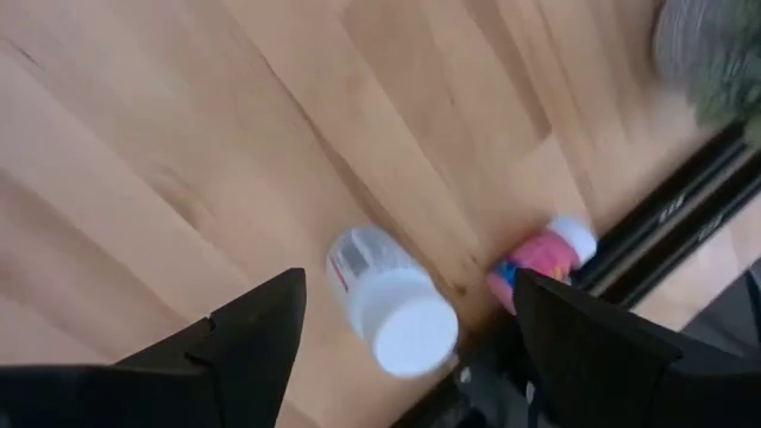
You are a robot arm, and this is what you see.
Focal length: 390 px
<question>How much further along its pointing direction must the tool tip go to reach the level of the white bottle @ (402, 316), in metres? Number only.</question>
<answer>0.053</answer>
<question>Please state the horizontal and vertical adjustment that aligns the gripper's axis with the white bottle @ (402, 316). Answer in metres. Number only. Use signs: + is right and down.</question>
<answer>[0.001, 0.049]</answer>
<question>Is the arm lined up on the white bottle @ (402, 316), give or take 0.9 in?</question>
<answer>nope</answer>
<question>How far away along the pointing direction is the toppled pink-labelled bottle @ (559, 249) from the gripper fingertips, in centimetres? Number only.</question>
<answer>15.9</answer>
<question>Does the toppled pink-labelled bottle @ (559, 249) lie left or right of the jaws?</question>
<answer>right</answer>
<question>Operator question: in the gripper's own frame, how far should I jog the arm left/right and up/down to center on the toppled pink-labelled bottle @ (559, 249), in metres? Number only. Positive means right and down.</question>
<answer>[0.122, 0.066]</answer>
